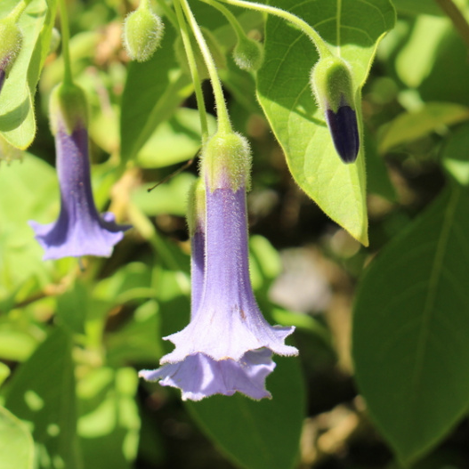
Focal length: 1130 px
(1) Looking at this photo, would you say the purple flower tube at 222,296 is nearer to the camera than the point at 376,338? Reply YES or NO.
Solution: YES.
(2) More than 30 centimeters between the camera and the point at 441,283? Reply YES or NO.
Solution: NO.
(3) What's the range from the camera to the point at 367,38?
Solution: 17.0 centimeters.
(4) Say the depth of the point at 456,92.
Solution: 24.0 centimeters.
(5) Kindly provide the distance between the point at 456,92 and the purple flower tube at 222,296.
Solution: 9.1 centimeters.
